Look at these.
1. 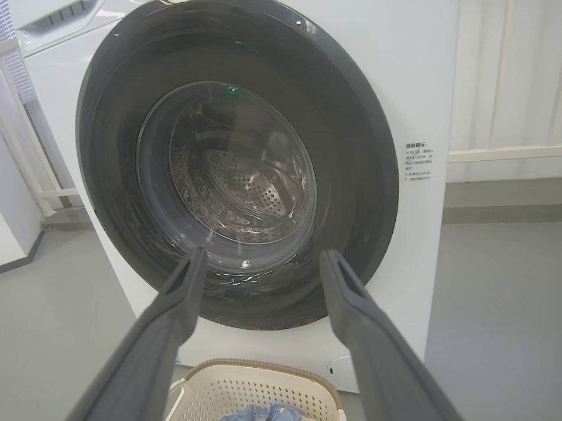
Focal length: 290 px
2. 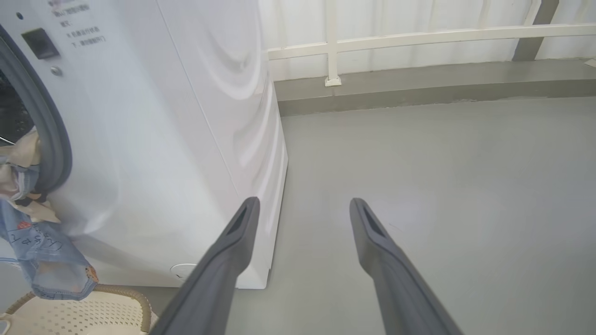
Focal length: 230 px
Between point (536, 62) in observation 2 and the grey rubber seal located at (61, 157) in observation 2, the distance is 163.2 cm.
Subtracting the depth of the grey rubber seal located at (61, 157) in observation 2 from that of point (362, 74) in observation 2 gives 85.6 cm.
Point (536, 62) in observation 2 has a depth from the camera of 97.6 cm.
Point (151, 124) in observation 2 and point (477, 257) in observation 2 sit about 60.9 cm from each other.
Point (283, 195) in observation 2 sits 68.3 cm from the camera.
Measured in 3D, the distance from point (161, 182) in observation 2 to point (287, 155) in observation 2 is 56.8 cm.
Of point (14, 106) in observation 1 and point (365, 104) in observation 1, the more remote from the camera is point (14, 106) in observation 1.
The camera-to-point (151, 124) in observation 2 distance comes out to 20.3 cm.
